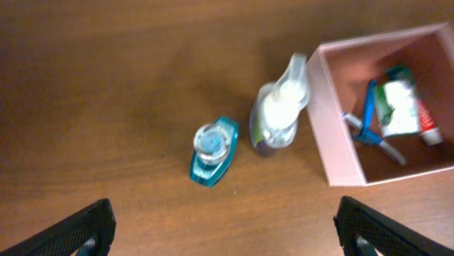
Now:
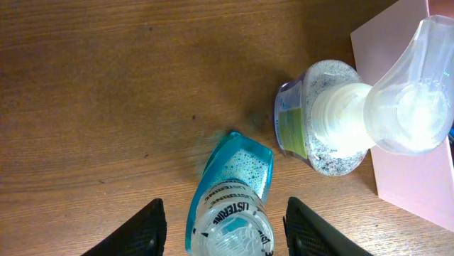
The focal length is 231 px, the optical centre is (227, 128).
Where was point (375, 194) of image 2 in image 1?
[327, 183]
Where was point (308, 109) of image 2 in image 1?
[259, 107]
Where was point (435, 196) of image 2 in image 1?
[350, 165]
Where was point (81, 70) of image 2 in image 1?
[123, 101]
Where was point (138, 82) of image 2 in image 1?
[159, 108]
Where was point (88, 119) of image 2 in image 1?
[124, 132]
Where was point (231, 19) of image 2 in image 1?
[221, 69]
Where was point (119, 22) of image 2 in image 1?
[149, 72]
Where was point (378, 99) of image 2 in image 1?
[276, 87]
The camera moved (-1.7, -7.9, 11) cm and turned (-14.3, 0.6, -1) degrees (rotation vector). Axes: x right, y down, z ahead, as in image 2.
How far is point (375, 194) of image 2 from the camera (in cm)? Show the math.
In image 1: (327, 183)
Lens distortion: small
Corrected for the turn = (327, 183) rotated by (14.3, -0.6, 1) degrees = (321, 126)
Disparity in y = 126 - 194 = -68 px
Pixels from centre = 126 - 128 = -2 px
Depth = (focal length * move down - pixels from centre * move ahead) / disparity = (231 * (-7.9) - (-2) * 11) / (-68) = (-1824.9 - (-22)) / (-68) = -1802.9 / (-68) = 26.5 cm
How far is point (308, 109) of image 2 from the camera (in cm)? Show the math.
In image 1: (259, 107)
Lens distortion: small
Corrected for the turn = (259, 107) rotated by (14.3, -0.6, 1) degrees = (259, 47)
Disparity in y = 47 - 109 = -62 px
Pixels from centre = 47 - 128 = -81 px
Depth = (focal length * move down - pixels from centre * move ahead) / disparity = (231 * (-7.9) - (-81) * 11) / (-62) = (-1824.9 - (-891)) / (-62) = -933.9 / (-62) = 15.1 cm
